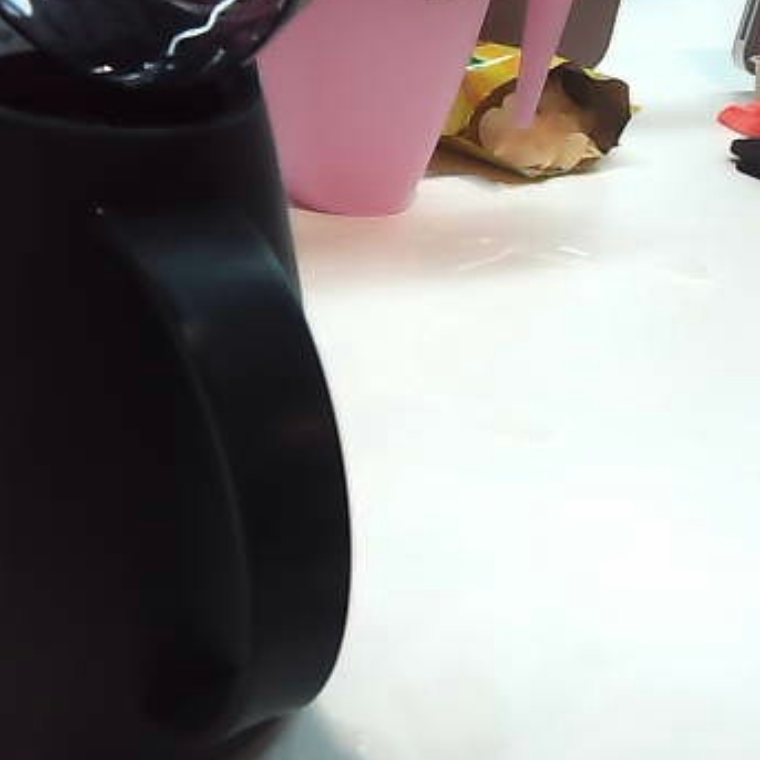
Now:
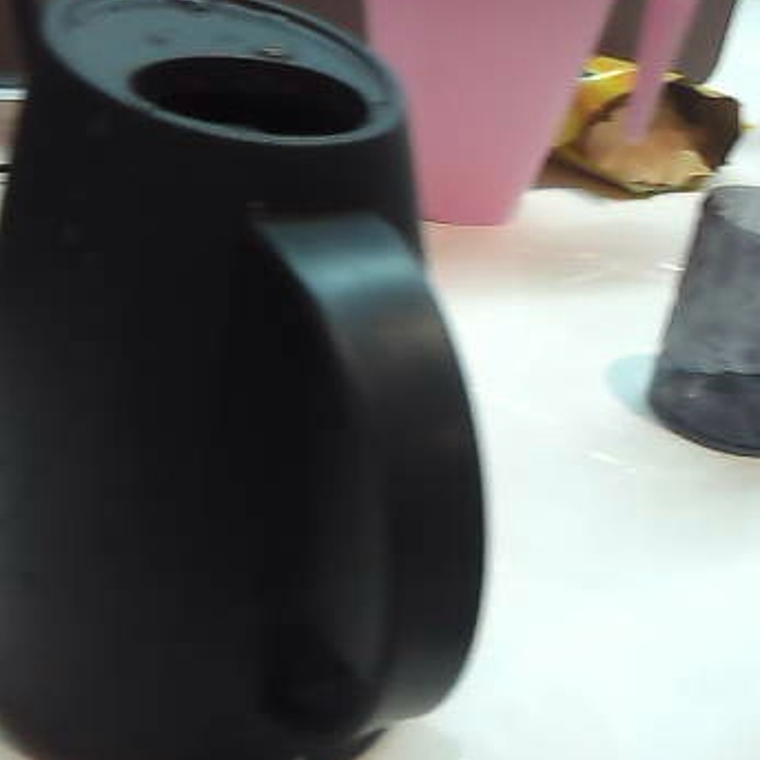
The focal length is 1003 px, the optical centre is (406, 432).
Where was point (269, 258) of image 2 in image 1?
[117, 254]
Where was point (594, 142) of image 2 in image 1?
[487, 129]
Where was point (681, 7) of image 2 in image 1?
out of view
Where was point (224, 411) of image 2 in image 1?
[84, 413]
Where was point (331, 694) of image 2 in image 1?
[218, 695]
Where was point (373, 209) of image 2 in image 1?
[229, 199]
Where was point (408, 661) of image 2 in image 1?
[284, 656]
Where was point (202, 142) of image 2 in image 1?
[39, 137]
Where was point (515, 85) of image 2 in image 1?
[400, 72]
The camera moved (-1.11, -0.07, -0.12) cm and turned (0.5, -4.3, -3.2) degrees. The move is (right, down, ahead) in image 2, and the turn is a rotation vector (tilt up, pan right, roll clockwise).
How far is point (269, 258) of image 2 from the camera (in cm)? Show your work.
In image 1: (117, 254)
Lens distortion: small
Without the rotation = (117, 254) rotated by (-0.5, 4.3, 3.2) degrees = (207, 253)
Parallax in x = 207 - 269 = -62 px
Pixels from centre = 207 - 406 = -199 px
Depth = (focal length × move right - pixels from centre × move ahead) / parallax = (1003 × (-1.11) - (-199) × (-0.12)) / (-62) = (-1113.33 - 23.88) / (-62) = -1137.21 / (-62) = 18.3 cm
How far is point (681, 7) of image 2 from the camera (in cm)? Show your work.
In image 1: out of view, so can't triangulate
Depth ≈ 61.9 cm
